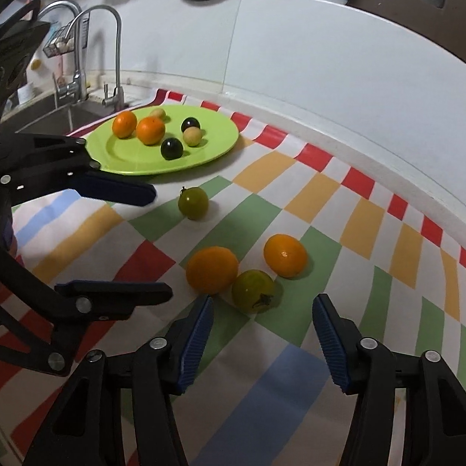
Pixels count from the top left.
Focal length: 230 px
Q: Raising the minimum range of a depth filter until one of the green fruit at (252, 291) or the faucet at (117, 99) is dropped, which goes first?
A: the green fruit
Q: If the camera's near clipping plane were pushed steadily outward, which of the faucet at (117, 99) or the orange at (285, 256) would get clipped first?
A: the orange
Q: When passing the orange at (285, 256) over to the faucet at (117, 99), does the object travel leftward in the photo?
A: yes
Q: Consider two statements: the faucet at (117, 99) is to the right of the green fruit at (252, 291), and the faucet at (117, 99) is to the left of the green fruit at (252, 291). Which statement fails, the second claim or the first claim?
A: the first claim
